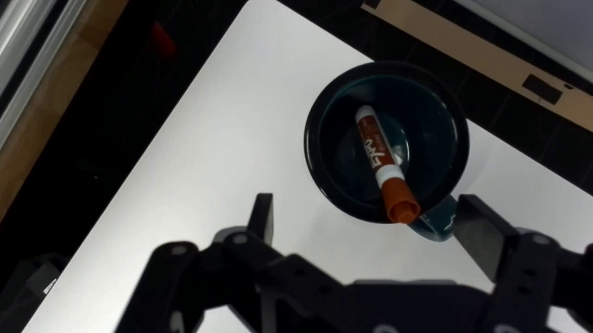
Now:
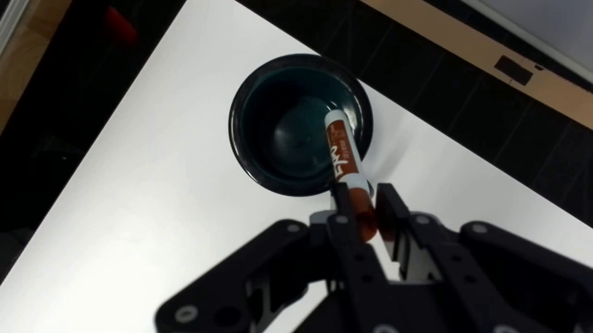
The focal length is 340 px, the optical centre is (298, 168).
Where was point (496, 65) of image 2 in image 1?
[524, 84]
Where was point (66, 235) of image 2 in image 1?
[104, 261]
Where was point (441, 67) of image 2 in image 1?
[467, 86]
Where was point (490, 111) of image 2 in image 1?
[519, 130]
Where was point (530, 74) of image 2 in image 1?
[559, 93]
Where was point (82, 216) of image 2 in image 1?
[122, 241]
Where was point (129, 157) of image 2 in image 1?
[175, 176]
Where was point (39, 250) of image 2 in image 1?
[75, 278]
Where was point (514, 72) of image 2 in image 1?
[543, 91]
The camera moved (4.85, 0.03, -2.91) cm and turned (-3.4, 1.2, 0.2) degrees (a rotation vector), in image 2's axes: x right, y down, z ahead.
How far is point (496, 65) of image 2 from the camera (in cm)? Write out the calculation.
In image 1: (524, 84)
Lens distortion: small
Without the rotation = (524, 84) rotated by (3.4, -1.2, -0.2) degrees = (517, 63)
Parallax in x = 517 − 496 = 21 px
Pixels from centre = 517 − 298 = 219 px
Depth = (focal length × move right − pixels from centre × move ahead) / parallax = (340 × 4.85 − 219 × (-2.91)) / 21 = (1649 − (-637.29)) / 21 = 2286.29 / 21 = 108.9 cm
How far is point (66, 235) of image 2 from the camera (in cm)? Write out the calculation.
In image 1: (104, 261)
Lens distortion: small
Without the rotation = (104, 261) rotated by (3.4, -1.2, -0.2) degrees = (98, 241)
Parallax in x = 98 − 66 = 32 px
Pixels from centre = 98 − 298 = -200 px
Depth = (focal length × move right − pixels from centre × move ahead) / parallax = (340 × 4.85 − (-200) × (-2.91)) / 32 = (1649 − 582) / 32 = 1067 / 32 = 33.3 cm
